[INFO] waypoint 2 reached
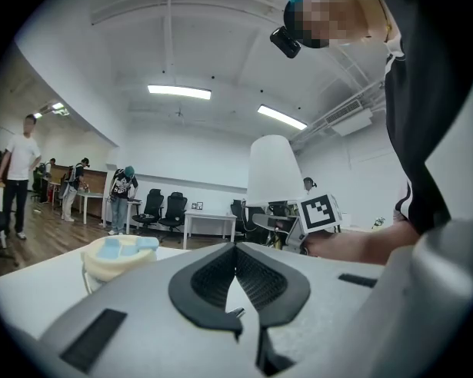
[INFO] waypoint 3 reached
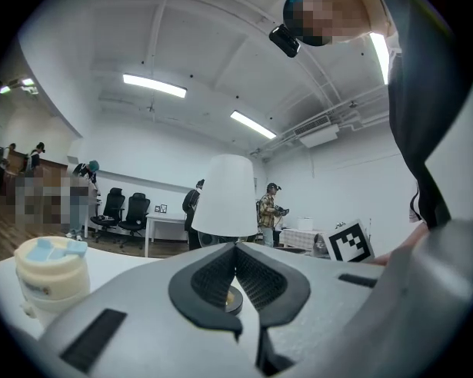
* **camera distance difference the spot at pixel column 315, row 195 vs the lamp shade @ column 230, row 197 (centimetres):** 248
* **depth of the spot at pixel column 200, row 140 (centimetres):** 315
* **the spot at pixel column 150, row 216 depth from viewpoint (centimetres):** 166
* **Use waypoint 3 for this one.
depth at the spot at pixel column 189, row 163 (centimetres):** 295
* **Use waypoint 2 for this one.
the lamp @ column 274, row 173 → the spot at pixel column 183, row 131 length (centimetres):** 351
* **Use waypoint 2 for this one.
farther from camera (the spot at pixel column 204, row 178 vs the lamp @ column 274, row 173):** spot at pixel column 204, row 178
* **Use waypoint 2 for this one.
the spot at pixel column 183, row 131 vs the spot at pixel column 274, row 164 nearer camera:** spot at pixel column 274, row 164
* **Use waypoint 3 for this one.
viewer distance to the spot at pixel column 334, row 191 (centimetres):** 230
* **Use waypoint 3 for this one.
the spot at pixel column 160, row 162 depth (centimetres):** 257
